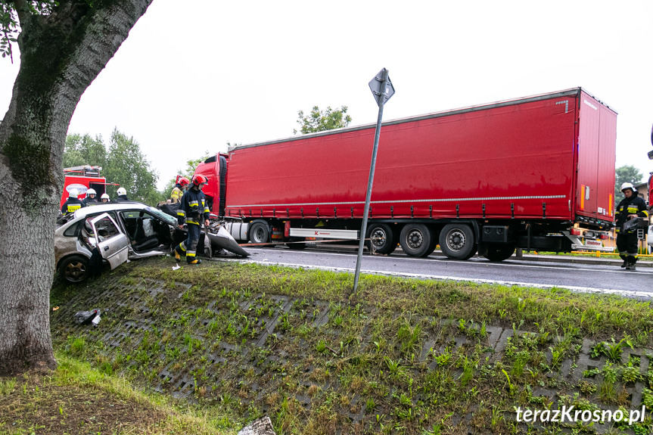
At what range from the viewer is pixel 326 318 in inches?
189

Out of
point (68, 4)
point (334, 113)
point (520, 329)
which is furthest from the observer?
point (334, 113)

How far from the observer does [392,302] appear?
4738 millimetres

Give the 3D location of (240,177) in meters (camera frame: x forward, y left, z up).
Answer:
(16.97, 3.34, 1.55)

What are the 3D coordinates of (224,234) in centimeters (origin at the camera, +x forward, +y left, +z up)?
(965, 225, -37)

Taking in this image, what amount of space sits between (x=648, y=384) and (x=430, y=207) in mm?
8654

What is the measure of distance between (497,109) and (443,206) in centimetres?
267

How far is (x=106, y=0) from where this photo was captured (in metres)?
4.50

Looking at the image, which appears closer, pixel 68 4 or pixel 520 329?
pixel 520 329

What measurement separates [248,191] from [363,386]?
13.5 m

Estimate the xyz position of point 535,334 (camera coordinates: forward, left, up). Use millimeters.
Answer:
(3688, -1755, -986)

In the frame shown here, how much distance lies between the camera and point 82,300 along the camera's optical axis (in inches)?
303

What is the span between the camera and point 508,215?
1030 centimetres

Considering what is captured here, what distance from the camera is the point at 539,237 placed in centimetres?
1030

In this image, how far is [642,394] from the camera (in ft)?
9.64

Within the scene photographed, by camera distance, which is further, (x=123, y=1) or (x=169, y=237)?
(x=169, y=237)

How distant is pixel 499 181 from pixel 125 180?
180 feet

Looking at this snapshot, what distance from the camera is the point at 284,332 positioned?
4.88 m

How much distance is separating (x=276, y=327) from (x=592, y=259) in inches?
466

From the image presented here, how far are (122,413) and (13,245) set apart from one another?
206 centimetres

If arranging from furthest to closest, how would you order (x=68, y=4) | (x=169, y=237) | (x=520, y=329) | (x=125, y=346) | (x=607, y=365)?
(x=169, y=237), (x=125, y=346), (x=68, y=4), (x=520, y=329), (x=607, y=365)

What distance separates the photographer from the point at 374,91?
5156mm

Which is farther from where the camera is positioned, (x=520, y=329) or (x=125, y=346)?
(x=125, y=346)
